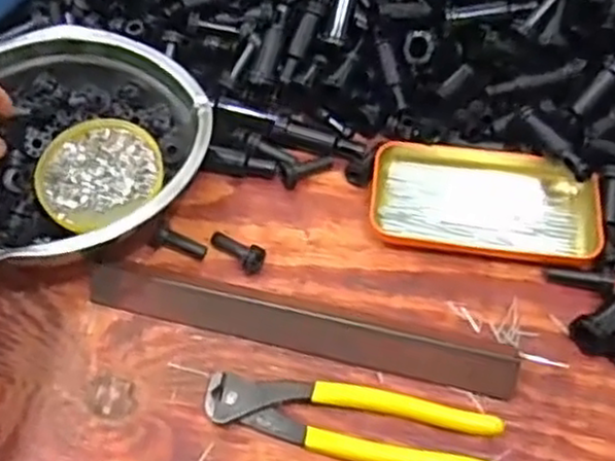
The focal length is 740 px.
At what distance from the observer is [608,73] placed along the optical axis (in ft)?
1.773

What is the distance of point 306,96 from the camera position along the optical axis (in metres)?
0.527

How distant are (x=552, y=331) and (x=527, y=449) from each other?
0.076m

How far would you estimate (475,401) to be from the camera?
17.77 inches

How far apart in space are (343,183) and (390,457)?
191 millimetres

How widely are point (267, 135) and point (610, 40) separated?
0.254 meters

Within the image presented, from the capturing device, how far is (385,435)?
0.447 metres

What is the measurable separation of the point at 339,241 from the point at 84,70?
0.230 metres

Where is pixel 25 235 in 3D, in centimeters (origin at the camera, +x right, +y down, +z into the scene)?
(-19.0, 0.3, 48.0)

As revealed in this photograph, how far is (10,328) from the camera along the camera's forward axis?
470 millimetres

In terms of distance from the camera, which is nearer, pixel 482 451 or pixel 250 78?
pixel 482 451

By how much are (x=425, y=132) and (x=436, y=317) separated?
128 mm

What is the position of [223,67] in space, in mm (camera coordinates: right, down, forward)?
(-66, -125, 557)

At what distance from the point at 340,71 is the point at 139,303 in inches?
8.70

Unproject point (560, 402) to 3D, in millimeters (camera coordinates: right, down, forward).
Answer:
(146, 100, 457)

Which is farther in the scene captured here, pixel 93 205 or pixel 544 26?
pixel 544 26

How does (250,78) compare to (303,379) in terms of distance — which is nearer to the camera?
(303,379)

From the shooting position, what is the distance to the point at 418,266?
0.503 metres

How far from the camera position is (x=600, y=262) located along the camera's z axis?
1.598ft

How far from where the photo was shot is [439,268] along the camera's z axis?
0.502 m

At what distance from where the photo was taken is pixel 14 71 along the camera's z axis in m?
0.521
